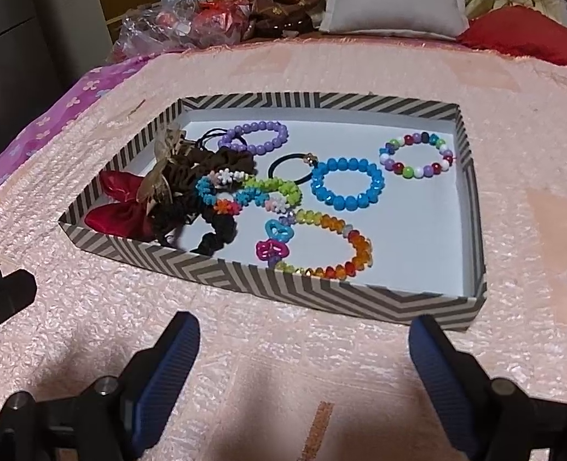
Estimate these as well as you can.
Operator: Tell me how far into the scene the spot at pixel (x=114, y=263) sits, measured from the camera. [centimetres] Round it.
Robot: 26cm
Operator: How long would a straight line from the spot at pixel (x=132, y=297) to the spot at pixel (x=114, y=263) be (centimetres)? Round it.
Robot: 5cm
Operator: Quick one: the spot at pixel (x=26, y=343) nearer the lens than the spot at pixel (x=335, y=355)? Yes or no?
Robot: No
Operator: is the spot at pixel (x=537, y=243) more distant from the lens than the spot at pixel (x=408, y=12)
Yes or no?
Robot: No
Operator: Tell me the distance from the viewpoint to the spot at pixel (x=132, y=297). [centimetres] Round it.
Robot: 23cm
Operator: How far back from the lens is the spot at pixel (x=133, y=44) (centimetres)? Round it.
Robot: 79cm
